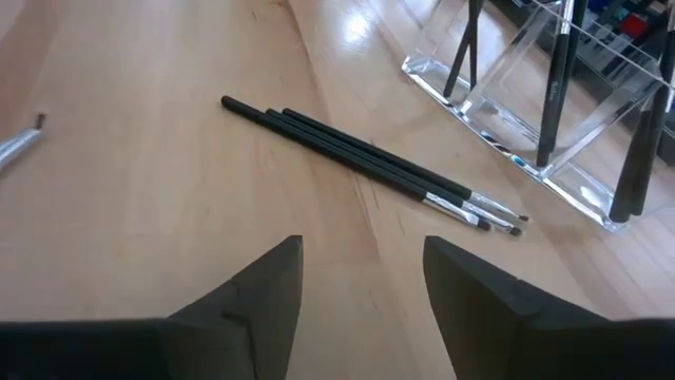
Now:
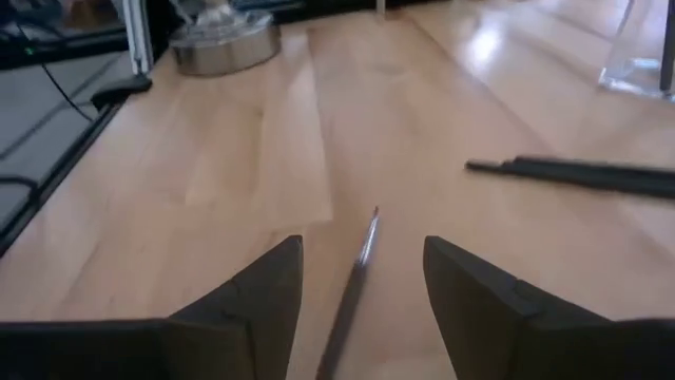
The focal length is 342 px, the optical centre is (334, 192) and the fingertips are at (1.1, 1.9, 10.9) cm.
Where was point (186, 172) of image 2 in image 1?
out of view
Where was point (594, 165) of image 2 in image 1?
[352, 140]
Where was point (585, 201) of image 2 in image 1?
[331, 176]
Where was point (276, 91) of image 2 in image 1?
out of view
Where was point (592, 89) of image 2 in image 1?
[395, 71]
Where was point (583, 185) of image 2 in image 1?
[333, 159]
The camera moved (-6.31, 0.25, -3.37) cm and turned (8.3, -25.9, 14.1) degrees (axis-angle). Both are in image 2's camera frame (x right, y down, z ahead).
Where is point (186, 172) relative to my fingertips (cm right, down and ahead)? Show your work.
In image 1: out of view, so can't triangulate
Depth by eye ≈ 24.1 cm
Right of the camera = (x - centre x) · depth / focal length = (186 - 334) · 24.1 / 342 = -10.4 cm
Down from the camera = (y - centre y) · depth / focal length = (172 - 192) · 24.1 / 342 = -1.4 cm
Offset = (right, down, depth) - fingertips = (-10.4, -1.4, 24.1) - (1.1, 1.9, 10.9) = (-11.5, -3.3, 13.2) cm
Between the fingers? no
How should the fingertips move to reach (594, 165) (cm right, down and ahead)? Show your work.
In image 1: (352, 140)
Lens distortion: small
Without the rotation = (352, 140) rotated by (-8.3, 25.9, -14.1) degrees = (511, 163)
Shift in x = 511 - 594 = -83 px
Pixels from centre = 511 - 334 = 177 px
Depth = (focal length · move right - pixels from centre · move ahead) / shift = (342 · (-6.31) - 177 · (-3.37)) / (-83) = (-2158.02 - (-596.49)) / (-83) = -1561.53 / (-83) = 18.8 cm
Right of the camera = (x - centre x) · depth / focal length = (594 - 334) · 18.8 / 342 = 14.3 cm
Down from the camera = (y - centre y) · depth / focal length = (165 - 192) · 18.8 / 342 = -1.5 cm
Offset = (right, down, depth) - fingertips = (14.3, -1.5, 18.8) - (1.1, 1.9, 10.9) = (13.2, -3.4, 7.9) cm
Between the fingers? no
